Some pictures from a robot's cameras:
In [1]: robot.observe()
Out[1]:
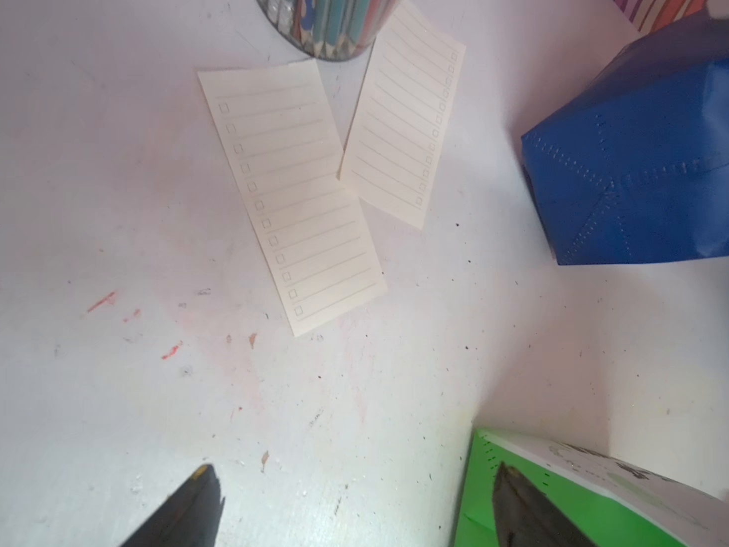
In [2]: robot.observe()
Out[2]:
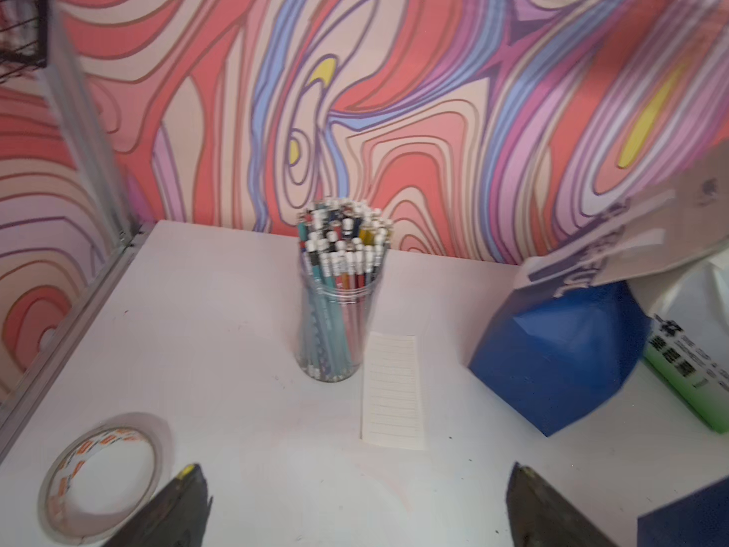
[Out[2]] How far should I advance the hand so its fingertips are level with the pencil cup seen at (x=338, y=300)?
20.0 cm.

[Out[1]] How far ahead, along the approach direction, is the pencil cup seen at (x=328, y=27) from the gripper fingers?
16.0 cm.

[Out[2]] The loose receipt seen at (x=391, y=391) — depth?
40.0 cm.

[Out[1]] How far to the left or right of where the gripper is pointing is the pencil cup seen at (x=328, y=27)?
1.3 cm left.

